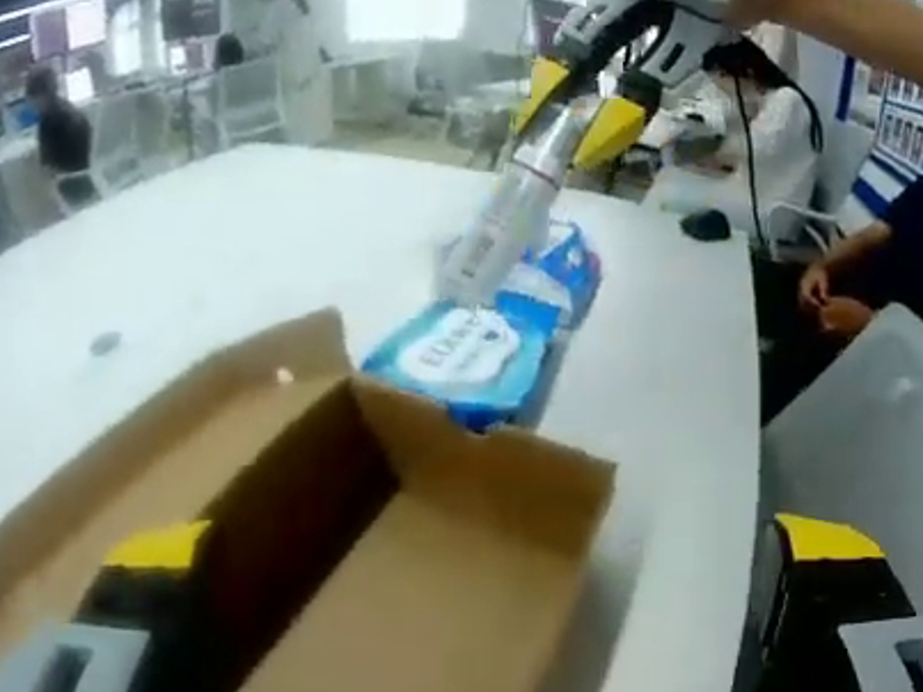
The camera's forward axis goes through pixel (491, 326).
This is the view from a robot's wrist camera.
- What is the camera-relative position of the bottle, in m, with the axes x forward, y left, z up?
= (0.248, -0.008, 0.045)
